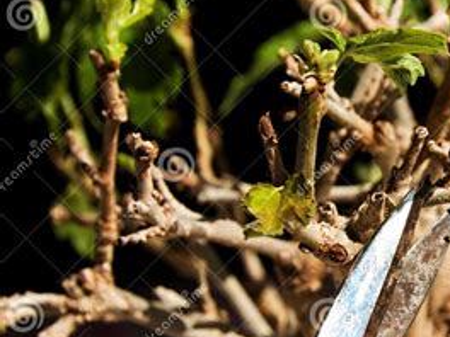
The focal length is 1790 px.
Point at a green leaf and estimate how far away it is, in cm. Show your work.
Location: (394, 45)
Edges: (345, 50), (445, 39)
Apparent size = √((445 - 345)² + (50 - 39)²) = 101 px
Physical size ≈ 3.0 cm
Distance = focal length × physical size / apparent size = 1790 × 3.0 / 101 = 53.2 cm
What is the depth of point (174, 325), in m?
0.613
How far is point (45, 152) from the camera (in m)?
0.679
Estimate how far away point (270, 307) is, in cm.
66.8
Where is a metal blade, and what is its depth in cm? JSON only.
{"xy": [409, 290], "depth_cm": 55.2}
